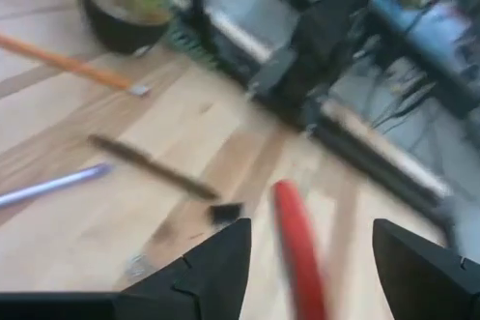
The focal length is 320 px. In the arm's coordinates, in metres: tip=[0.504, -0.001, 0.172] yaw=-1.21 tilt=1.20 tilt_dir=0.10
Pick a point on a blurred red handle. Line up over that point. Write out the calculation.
Blurred red handle: pixel (299, 253)
Where the gripper would land: (284, 252)
Offset right in the picture ≈ 0.007 m
Offset up in the picture ≈ 0.001 m
Picture right, in the arm's axes = (cos(yaw), sin(yaw)) = (cos(-1.21), sin(-1.21)) = (0.353, -0.936)
Picture up, in the arm's axes = (-sin(yaw), cos(yaw)) = (0.936, 0.353)
Move = offset right × picture right + offset up × picture up = 0.007 × (0.353, -0.936) + 0.001 × (0.936, 0.353) = (0.003, -0.006) m
Goal = tip + move = (0.504, -0.001) + (0.003, -0.006) = (0.507, -0.007) m
Distance to move = √(0.003² + (-0.006)²) = 0.007 m
Lined up before moving (within 0.02 m)? 0.007 < 0.02, so yes
